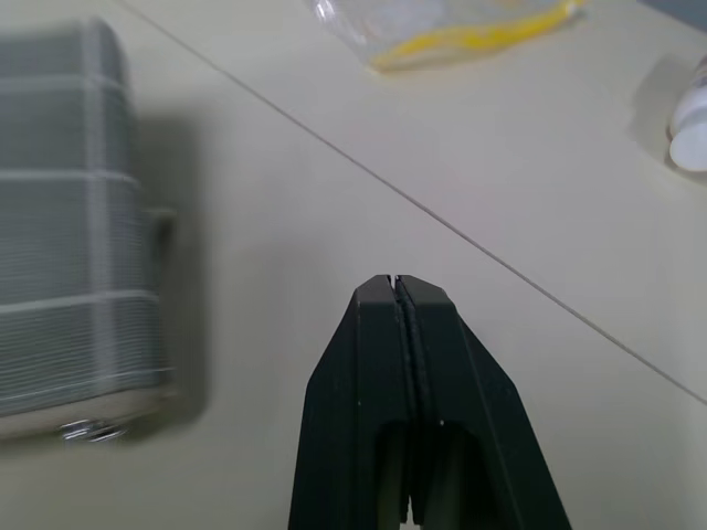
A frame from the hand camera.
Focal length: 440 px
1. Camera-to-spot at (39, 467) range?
Approximately 0.107 m
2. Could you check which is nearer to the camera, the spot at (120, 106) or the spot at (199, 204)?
The spot at (120, 106)
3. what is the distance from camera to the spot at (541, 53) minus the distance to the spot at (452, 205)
Approximately 0.114 m
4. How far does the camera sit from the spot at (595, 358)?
Approximately 0.162 m
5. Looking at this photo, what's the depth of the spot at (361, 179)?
Approximately 0.202 m
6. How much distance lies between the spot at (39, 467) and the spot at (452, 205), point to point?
Approximately 0.174 m
